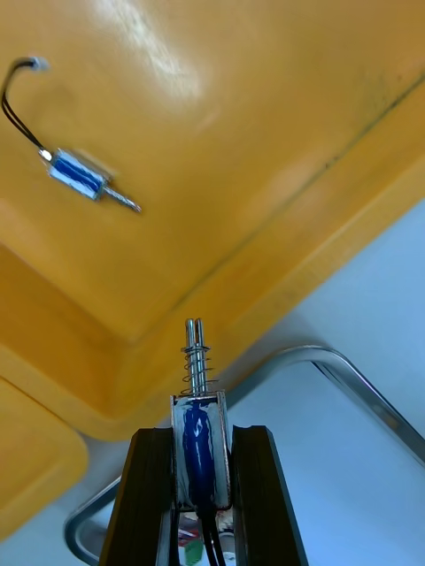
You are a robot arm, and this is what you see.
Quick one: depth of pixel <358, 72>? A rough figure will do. 19 cm
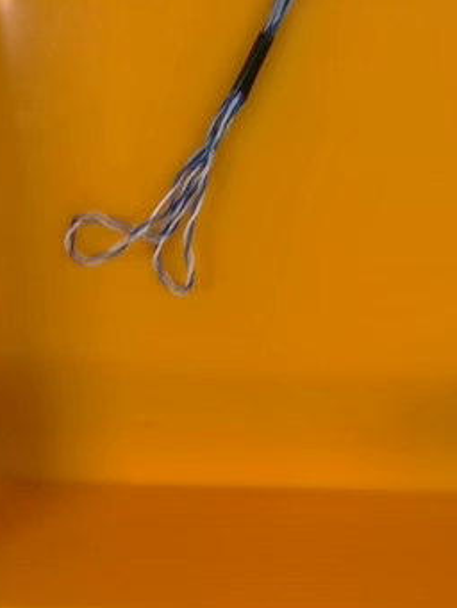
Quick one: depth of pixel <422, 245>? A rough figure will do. 23 cm
